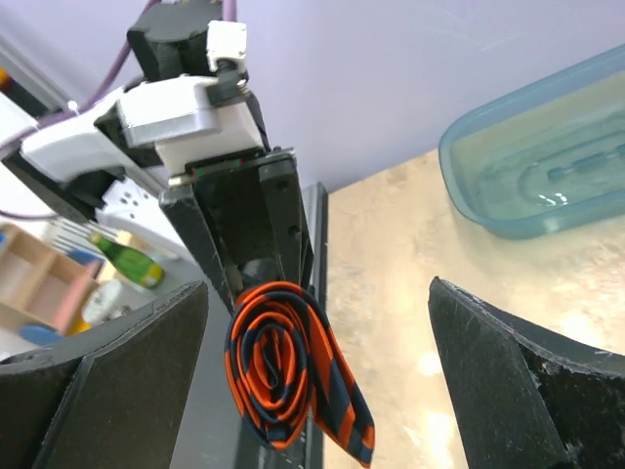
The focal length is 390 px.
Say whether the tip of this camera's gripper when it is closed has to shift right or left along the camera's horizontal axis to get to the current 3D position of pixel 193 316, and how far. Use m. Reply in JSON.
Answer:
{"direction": "left", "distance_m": 0.042}

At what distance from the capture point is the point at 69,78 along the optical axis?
68.7 cm

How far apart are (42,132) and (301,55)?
0.396 metres

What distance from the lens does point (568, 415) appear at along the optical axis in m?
0.065

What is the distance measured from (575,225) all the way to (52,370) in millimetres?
558

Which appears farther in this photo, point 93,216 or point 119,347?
point 93,216

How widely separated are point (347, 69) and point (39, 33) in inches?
20.32

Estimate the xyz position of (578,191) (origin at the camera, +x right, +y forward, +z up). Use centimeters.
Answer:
(34.4, 50.6, 6.5)

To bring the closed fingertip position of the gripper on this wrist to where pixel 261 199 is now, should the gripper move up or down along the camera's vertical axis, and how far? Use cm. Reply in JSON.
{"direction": "up", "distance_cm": 4.4}

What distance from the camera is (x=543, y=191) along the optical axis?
21.13 inches

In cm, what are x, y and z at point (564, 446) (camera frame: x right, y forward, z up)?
(4.2, 6.6, -3.6)

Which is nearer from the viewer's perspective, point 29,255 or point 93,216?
point 93,216

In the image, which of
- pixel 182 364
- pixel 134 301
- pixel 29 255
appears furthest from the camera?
pixel 29 255

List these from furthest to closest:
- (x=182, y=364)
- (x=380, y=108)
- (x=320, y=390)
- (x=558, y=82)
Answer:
(x=380, y=108) → (x=558, y=82) → (x=320, y=390) → (x=182, y=364)

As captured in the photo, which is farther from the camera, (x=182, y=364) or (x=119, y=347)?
(x=182, y=364)

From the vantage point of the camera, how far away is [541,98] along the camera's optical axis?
0.570m

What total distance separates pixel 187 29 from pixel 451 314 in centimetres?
21.8

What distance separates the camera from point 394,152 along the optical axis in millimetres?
757

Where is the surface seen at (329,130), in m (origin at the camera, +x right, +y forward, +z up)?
(0.018, 0.731, 0.209)

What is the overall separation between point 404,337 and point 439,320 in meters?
0.402

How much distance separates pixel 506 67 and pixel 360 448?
2.067 feet

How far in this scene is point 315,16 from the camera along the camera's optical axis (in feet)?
1.911

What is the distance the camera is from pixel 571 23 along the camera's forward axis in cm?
56.8

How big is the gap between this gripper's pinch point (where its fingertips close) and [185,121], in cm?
10.2

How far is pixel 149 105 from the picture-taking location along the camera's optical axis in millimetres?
179

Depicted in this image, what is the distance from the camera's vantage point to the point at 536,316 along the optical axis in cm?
44.4

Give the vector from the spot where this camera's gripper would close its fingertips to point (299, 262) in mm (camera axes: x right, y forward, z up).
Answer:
(-12, 99, 4)
